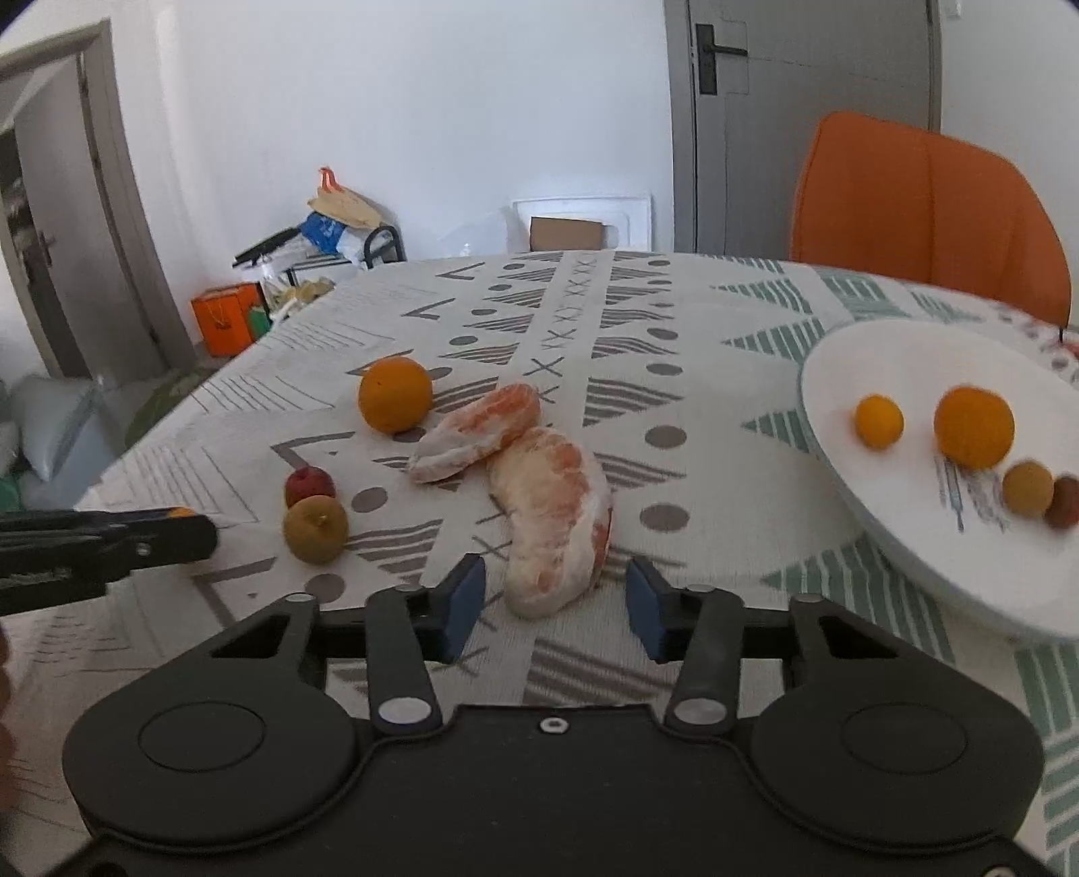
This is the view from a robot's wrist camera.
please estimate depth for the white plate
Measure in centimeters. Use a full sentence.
The camera sees the white plate at a depth of 21.8 cm.

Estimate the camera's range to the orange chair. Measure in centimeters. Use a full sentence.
The distance between the lens and the orange chair is 50.8 cm.

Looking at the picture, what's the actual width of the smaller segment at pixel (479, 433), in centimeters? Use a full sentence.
To grasp the smaller segment at pixel (479, 433), the gripper must open about 2.4 cm.

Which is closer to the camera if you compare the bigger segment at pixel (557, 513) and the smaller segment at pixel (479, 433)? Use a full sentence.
Of the two, the bigger segment at pixel (557, 513) and the smaller segment at pixel (479, 433), the one nearest the camera is the bigger segment.

